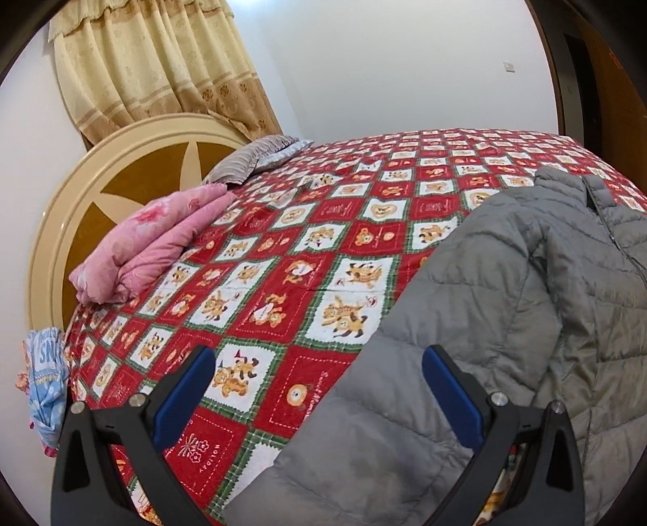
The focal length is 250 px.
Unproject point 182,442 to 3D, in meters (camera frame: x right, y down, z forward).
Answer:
(-0.129, 0.160, 0.172)

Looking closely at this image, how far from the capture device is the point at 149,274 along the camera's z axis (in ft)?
1.598

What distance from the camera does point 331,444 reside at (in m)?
0.141

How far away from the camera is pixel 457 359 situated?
157 millimetres

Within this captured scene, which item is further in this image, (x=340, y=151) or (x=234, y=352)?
(x=340, y=151)

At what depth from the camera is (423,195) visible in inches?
17.22

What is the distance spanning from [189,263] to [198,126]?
1.103 m

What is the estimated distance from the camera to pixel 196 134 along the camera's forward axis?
3.647 ft

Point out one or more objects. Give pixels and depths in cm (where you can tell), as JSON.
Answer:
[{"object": "grey quilted puffer jacket", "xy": [505, 291], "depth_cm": 15.9}, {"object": "round headboard", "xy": [80, 194]}, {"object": "blue printed cloth", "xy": [44, 380]}, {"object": "red patchwork bedspread", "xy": [282, 251], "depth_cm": 41.8}, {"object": "folded pink quilt", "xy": [149, 247], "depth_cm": 51.6}, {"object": "striped pillow", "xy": [250, 157], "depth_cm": 110.5}]

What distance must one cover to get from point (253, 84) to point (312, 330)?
1878 millimetres

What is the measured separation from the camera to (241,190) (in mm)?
948

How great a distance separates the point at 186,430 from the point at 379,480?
0.182m

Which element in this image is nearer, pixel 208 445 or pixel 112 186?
pixel 208 445

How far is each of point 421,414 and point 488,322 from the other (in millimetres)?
86

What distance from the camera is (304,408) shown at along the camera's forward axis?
0.188 meters

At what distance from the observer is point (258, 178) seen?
1026mm

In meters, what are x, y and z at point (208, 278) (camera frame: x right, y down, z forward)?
(-0.194, 0.006, 0.421)

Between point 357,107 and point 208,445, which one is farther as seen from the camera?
point 357,107
